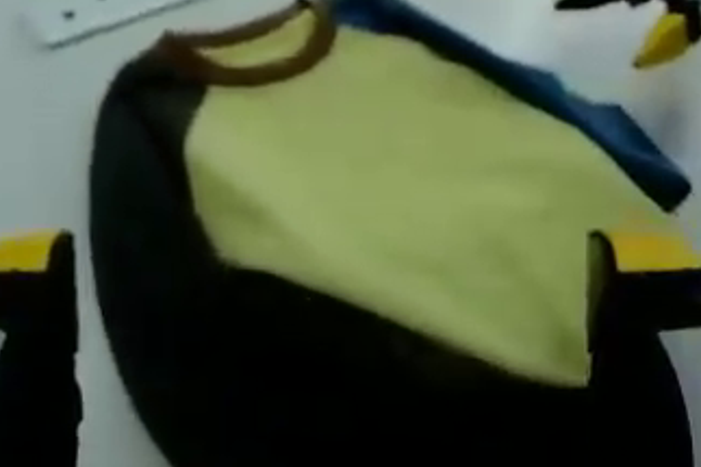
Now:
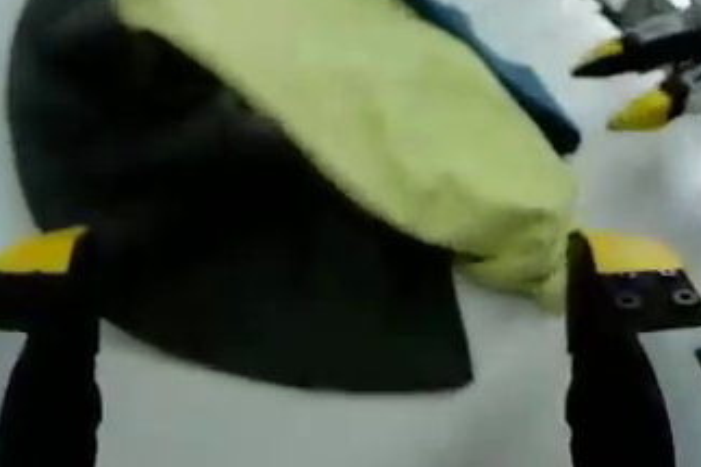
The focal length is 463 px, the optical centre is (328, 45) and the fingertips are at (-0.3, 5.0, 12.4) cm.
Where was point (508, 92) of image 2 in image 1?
[622, 168]
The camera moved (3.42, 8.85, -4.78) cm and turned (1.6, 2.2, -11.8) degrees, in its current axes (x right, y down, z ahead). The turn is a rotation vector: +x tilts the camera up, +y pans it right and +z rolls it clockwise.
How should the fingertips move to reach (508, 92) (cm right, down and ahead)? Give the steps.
Match in image 1: (622, 168)
Lens distortion: too large to triangulate
Depth ≈ 29.9 cm
Right of the camera ≈ 12.4 cm
Down from the camera ≈ 3.2 cm
Offset = (right, down, depth) - fingertips = (12.4, 3.2, 29.9) - (-0.3, 5.0, 12.4) = (12.7, -1.8, 17.5) cm
Between the fingers? no
